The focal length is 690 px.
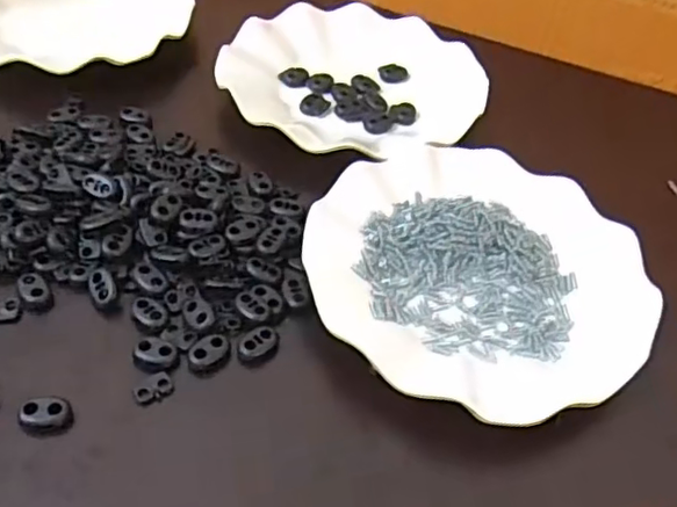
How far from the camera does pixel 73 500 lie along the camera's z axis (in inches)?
11.02

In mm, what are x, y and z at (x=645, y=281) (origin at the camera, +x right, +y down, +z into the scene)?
(166, 15, 374)

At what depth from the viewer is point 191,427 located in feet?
1.03

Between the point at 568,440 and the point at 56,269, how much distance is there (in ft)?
0.88

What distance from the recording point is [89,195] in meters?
0.38

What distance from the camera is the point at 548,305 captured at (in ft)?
1.24

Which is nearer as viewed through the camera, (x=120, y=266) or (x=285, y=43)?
(x=120, y=266)

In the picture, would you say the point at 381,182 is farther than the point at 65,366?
Yes

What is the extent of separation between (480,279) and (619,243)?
85 millimetres

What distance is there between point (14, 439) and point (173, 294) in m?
0.10

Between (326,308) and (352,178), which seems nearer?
(326,308)

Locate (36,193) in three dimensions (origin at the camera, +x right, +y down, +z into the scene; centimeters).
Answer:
(-16.5, -3.3, 37.6)

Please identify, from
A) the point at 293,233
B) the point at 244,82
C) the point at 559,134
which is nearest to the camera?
the point at 293,233

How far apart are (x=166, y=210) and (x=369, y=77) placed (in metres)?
0.22

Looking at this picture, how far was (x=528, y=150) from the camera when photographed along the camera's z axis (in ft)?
1.89

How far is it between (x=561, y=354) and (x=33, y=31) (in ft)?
1.43

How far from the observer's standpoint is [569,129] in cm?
58.3

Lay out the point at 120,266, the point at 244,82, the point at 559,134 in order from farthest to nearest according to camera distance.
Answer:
the point at 559,134
the point at 244,82
the point at 120,266

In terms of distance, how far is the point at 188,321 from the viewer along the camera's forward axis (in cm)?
34.6

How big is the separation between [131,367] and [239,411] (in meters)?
0.06

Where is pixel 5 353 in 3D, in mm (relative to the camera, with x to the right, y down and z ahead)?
(-157, 47, 325)

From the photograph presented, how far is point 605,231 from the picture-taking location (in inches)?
15.84

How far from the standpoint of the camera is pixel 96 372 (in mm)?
326
